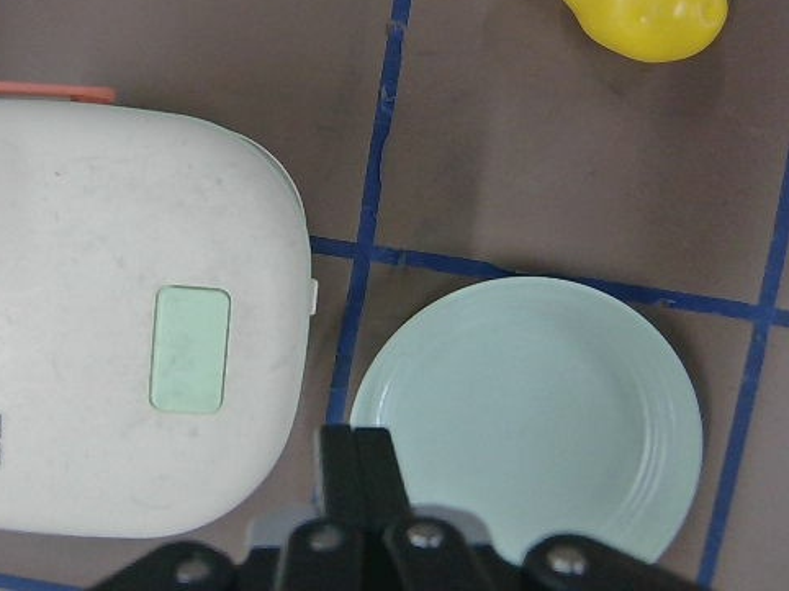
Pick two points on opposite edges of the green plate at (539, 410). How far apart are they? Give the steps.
True size ≈ 19.5 cm
Edge pixels: (399, 331), (689, 506)
Apparent size = √((689 - 399)² + (506 - 331)²) = 339 px
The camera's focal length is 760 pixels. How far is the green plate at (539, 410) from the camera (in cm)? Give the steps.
Distance = focal length × true size / apparent size = 760 × 19.5 / 339 = 43.7 cm
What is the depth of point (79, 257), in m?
0.26
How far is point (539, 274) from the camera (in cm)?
44.3
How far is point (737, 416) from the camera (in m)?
0.45
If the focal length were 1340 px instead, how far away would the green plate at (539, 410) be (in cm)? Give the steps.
Distance = focal length × true size / apparent size = 1340 × 19.5 / 339 = 77.1 cm
